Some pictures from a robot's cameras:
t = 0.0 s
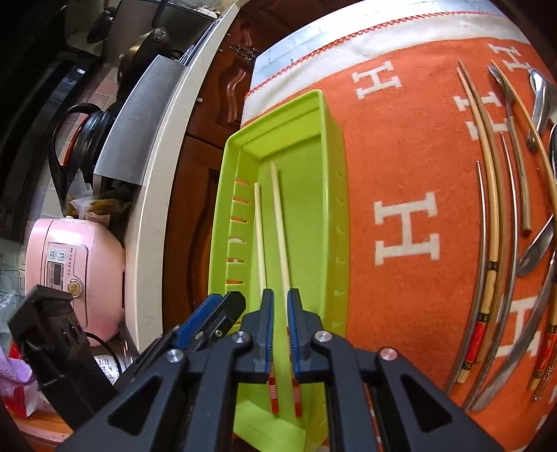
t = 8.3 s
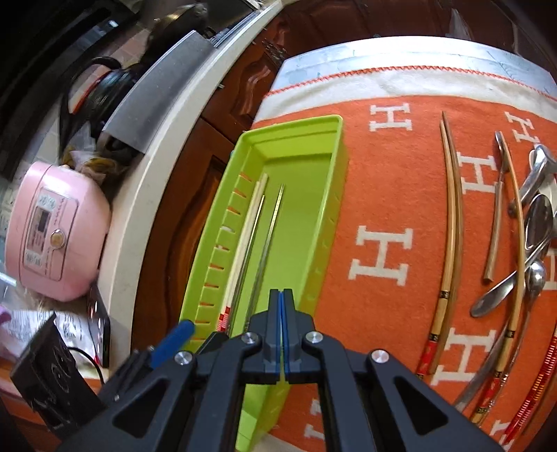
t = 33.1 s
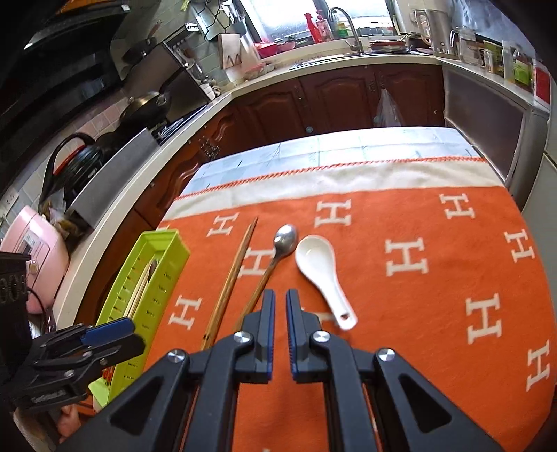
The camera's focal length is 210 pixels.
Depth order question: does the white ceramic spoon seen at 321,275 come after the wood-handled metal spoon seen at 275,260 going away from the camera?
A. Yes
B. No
B

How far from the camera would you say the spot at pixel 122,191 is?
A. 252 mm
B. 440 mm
B

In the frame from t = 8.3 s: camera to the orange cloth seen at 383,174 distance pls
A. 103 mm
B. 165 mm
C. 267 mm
B

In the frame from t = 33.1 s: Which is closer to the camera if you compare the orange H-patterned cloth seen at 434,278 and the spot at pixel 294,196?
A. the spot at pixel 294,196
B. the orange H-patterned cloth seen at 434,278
B

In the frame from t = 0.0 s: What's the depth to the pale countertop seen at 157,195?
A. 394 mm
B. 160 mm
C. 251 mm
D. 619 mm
C

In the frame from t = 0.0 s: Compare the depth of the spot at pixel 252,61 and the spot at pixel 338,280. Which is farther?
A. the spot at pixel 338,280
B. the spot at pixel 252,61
B

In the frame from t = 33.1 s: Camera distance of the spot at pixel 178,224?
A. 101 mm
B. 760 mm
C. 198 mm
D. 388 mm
D

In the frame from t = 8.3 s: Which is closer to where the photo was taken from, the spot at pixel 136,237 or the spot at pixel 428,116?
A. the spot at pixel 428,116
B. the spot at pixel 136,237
A

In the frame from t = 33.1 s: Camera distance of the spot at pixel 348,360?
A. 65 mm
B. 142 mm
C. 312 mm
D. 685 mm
A

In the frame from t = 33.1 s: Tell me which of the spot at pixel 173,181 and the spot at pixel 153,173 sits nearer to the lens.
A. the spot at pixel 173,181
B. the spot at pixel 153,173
B

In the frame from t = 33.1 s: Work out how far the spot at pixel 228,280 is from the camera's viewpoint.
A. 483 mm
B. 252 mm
B

